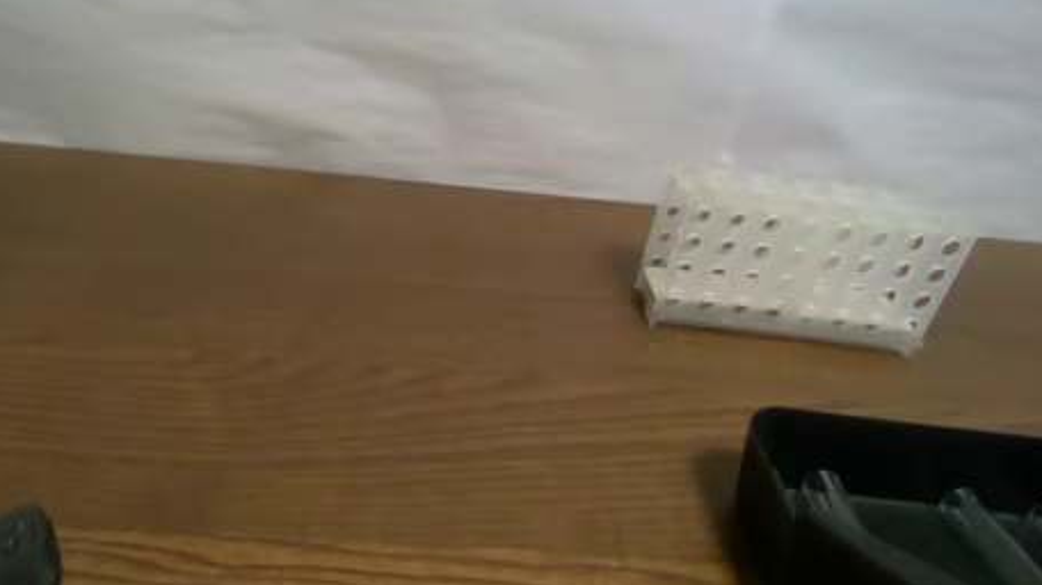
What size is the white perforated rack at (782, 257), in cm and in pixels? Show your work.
Actual size ≈ 19.4 cm
Edge pixels: (650, 240), (954, 276)
Apparent size = √((954 - 650)² + (276 - 240)²) = 306 px
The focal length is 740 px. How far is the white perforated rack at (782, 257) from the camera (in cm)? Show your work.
Distance = focal length · actual size / apparent size = 740 · 19.4 / 306 = 46.9 cm
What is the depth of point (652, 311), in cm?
48.0
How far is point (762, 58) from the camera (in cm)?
58.5
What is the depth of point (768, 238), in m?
0.460
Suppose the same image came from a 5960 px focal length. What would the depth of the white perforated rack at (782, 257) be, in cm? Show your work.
Distance = focal length · actual size / apparent size = 5960 · 19.4 / 306 = 377.9 cm
